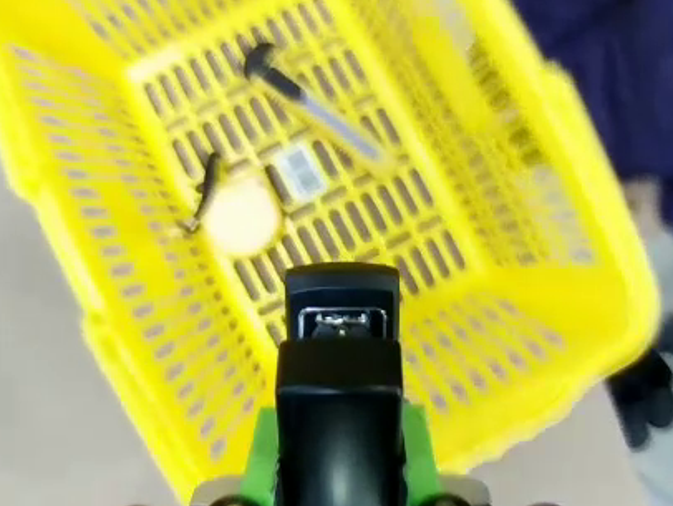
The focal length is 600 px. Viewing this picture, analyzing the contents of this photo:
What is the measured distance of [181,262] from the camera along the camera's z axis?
1.307 ft

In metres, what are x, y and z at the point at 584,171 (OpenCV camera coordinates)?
(0.122, -0.040, 0.278)

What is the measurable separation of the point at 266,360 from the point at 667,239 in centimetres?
128.5

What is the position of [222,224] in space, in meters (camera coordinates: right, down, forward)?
(-0.083, -0.021, 0.436)

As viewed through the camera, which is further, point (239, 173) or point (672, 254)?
point (672, 254)

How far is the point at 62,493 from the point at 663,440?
4.853 ft

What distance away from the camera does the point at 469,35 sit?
1.013ft

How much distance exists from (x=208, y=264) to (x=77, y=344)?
0.136 metres

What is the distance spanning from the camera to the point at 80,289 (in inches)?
10.88

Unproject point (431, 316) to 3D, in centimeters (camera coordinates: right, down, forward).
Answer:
(7.1, 4.7, 44.2)

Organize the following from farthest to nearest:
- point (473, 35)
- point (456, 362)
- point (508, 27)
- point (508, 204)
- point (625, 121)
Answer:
point (625, 121) > point (508, 204) > point (456, 362) > point (473, 35) > point (508, 27)

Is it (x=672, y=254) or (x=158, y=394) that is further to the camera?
(x=672, y=254)

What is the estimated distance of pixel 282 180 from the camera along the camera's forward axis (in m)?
0.456

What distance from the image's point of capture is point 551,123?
0.918ft

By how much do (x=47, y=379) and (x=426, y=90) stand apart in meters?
0.382

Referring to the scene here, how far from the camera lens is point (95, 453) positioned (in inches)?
18.33

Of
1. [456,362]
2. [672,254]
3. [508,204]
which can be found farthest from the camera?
[672,254]

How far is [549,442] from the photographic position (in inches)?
18.50

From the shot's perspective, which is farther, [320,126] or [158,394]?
[320,126]

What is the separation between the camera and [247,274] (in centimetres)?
45.9

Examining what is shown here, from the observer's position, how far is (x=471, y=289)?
1.467ft

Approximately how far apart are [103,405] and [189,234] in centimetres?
16.5

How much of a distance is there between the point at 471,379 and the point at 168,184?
26.8 cm
